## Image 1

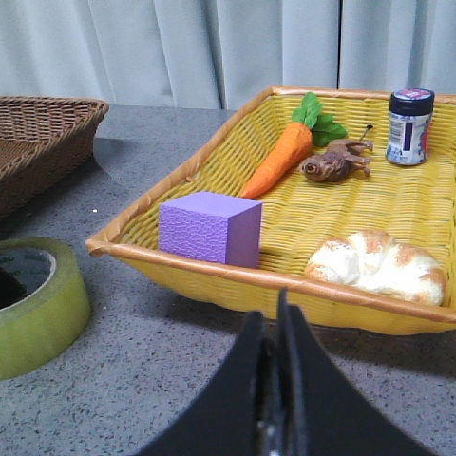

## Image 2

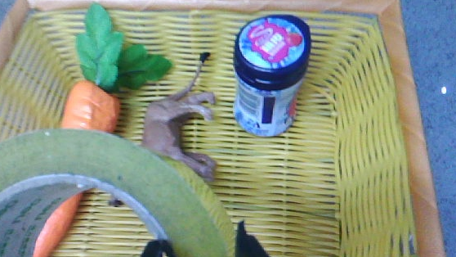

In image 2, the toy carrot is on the left.
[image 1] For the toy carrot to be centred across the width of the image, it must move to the left.
